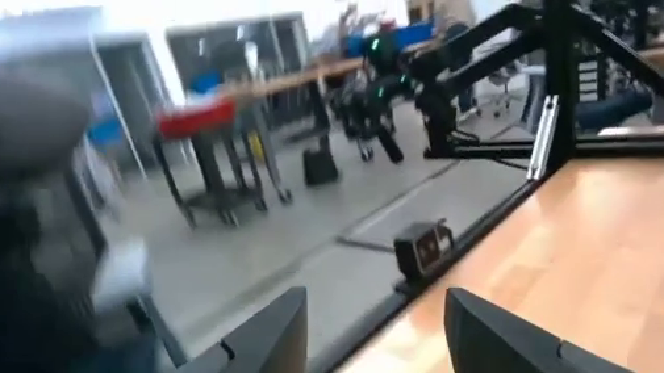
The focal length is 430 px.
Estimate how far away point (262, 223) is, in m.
3.468
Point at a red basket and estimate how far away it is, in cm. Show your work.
Position in the image: (183, 122)
Edge pixels: (160, 130), (235, 107)
Apparent size = √((235 - 160)² + (130 - 107)²) = 78 px
Actual size ≈ 60.0 cm
Distance from the camera = focal length × actual size / apparent size = 430 × 60.0 / 78 = 330.8 cm
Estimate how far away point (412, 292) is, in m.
0.450
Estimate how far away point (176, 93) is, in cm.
485.3
